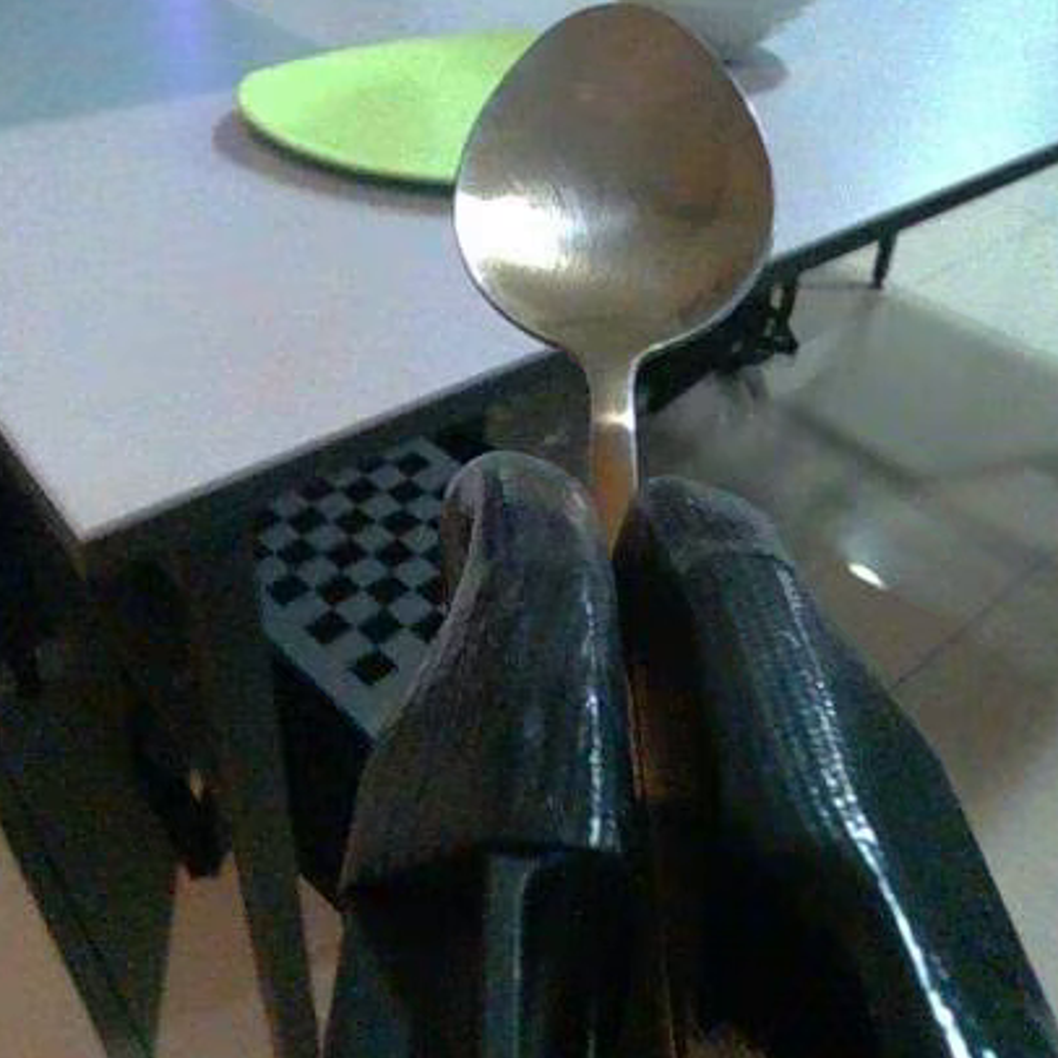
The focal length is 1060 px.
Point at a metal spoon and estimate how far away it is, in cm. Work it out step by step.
Location: (613, 188)
Opposite edges: (511, 322), (772, 185)
Span in pixels = √((772 − 511)² + (322 − 185)²) = 295 px
Actual span ≈ 3.9 cm
Depth = focal length × actual span / span in pixels = 1060 × 3.9 / 295 = 14.0 cm
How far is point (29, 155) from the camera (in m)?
0.505
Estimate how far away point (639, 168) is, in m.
0.140
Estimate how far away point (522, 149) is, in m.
0.142
